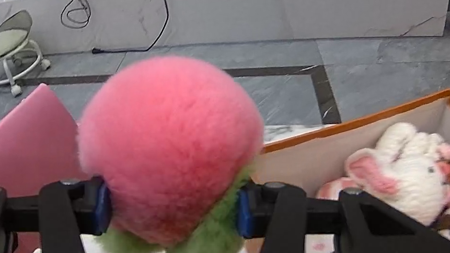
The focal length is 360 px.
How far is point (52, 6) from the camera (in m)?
1.487
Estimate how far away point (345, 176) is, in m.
0.284
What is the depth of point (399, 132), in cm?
24.7
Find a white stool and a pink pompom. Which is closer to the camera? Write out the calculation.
White stool: at (11, 42), depth ~ 137.3 cm
Pink pompom: at (170, 131), depth ~ 10.3 cm
Comparison: 10.3 < 137.3
Answer: pink pompom
